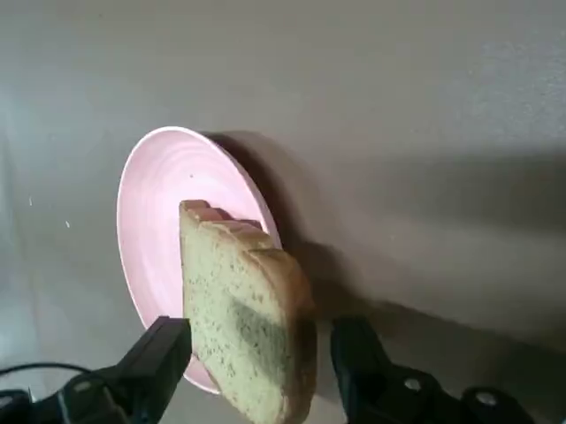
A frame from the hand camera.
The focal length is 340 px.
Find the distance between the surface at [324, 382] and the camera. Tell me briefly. That's 21.9 cm.
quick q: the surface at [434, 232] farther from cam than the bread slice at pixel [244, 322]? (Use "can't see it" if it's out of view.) no
